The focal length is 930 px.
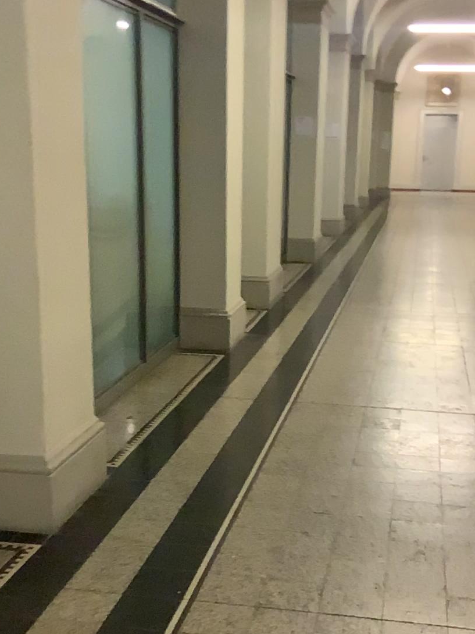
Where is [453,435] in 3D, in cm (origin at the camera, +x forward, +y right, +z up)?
(467, 111, -61)

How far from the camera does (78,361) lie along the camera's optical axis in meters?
3.76

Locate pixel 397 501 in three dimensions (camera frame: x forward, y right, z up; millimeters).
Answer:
(3815, 668, -770)

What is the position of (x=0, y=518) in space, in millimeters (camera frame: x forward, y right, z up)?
(3485, -895, -761)

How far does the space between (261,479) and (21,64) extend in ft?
6.38

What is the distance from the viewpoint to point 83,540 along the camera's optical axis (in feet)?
11.2

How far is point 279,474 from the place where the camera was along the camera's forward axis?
4085 millimetres

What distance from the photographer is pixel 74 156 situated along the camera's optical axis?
11.7 ft

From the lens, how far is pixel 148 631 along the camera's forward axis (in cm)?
276

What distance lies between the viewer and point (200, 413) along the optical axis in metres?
4.91

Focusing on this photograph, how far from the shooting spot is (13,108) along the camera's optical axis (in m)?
3.24

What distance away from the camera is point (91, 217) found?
378cm

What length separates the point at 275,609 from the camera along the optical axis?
2899 mm
